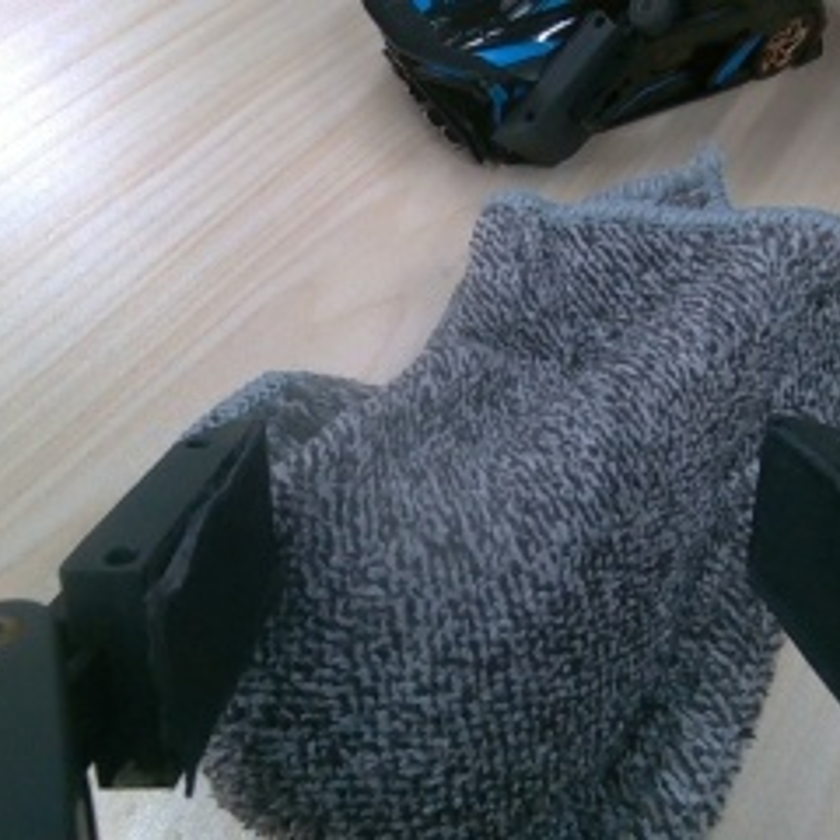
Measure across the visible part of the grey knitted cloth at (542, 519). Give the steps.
Real span ≈ 8.8 cm
Opposite edges: (272, 379), (775, 641)
Span in the image = sqrt((775 - 272)^2 + (641 - 379)^2) = 567 px
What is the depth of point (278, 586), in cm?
9.4
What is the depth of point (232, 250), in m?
0.196
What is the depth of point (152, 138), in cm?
21.4
